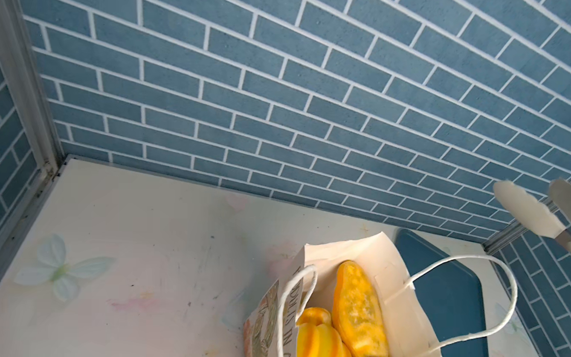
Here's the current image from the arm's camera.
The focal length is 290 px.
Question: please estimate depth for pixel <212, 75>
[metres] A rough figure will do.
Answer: 0.53 metres

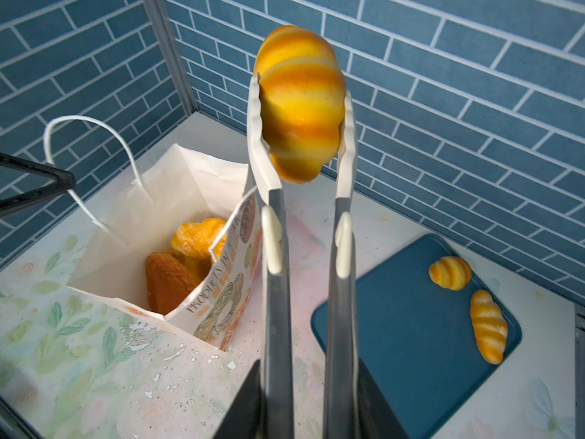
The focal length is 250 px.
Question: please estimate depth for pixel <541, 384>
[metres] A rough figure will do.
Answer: 0.45 metres

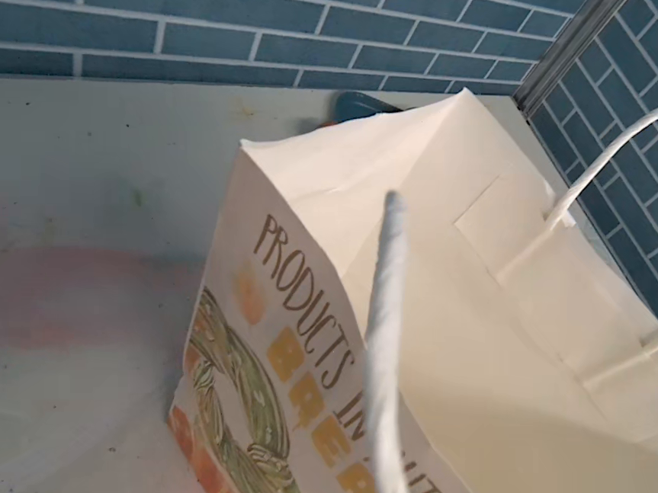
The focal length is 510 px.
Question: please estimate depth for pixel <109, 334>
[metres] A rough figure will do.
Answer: 0.40 metres

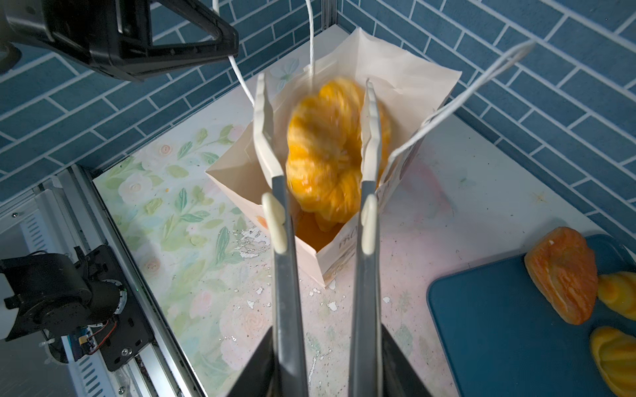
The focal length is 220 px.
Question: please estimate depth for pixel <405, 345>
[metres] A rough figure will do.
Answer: 0.37 metres

